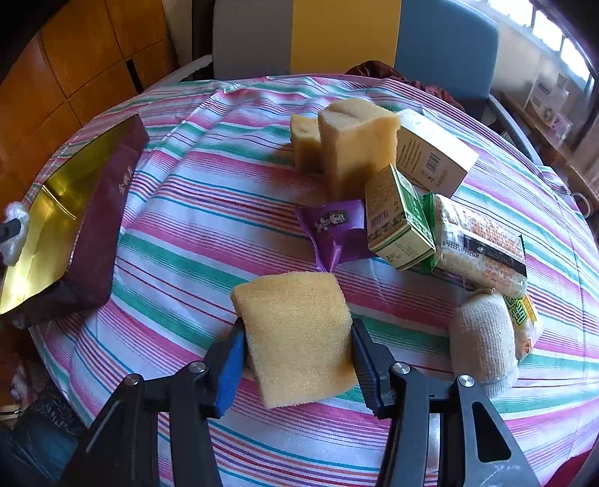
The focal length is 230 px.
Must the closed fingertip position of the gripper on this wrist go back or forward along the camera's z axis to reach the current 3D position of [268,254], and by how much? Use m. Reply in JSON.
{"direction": "forward", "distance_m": 0.043}

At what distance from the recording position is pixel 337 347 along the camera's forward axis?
107 millimetres

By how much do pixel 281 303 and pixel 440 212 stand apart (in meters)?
0.12

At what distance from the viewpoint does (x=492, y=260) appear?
0.12 metres

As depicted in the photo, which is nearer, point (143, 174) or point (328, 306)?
point (328, 306)

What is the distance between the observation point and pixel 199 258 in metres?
0.17

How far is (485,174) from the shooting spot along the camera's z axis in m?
0.22

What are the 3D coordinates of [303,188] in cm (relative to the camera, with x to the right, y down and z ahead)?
(0.5, -6.6, 20.2)

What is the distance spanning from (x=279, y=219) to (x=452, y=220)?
0.433ft

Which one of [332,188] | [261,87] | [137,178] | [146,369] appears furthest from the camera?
[261,87]

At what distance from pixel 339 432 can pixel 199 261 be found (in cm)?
15.9

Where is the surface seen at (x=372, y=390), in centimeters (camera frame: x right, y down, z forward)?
(2.6, 4.6, 6.9)

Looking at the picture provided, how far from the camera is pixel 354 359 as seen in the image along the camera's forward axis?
102 millimetres

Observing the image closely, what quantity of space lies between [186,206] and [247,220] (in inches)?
2.58

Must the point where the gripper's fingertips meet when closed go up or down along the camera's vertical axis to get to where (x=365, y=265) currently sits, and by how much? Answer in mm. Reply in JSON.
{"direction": "up", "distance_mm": 34}

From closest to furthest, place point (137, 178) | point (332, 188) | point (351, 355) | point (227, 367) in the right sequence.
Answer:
point (227, 367)
point (351, 355)
point (332, 188)
point (137, 178)

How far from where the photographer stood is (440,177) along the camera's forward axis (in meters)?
0.18

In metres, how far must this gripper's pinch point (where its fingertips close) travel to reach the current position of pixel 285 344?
0.03

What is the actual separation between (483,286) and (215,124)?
13.44 inches

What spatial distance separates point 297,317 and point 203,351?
0.253ft

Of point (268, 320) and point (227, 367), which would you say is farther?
point (268, 320)

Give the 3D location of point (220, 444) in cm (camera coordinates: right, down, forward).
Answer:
(-5.0, 11.9, 10.8)

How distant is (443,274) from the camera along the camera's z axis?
161 mm

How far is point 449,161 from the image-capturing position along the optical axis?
162 millimetres

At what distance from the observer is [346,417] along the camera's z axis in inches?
4.65

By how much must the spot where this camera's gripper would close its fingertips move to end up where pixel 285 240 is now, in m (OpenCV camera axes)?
(-0.011, -0.053, 0.048)

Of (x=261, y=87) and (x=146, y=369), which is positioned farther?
(x=261, y=87)
